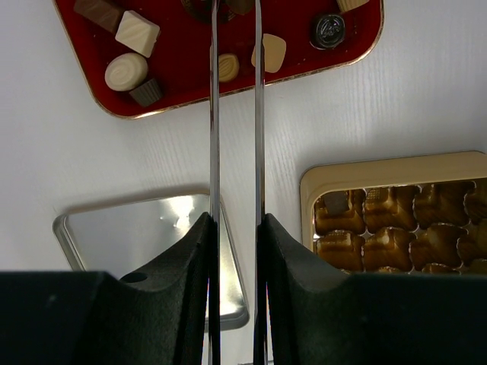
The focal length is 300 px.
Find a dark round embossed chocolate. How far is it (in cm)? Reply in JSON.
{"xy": [329, 26], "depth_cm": 22.6}
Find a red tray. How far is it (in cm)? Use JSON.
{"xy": [179, 58], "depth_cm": 25.3}
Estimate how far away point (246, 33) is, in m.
0.24
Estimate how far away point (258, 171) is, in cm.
28.9
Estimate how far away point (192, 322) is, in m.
0.08
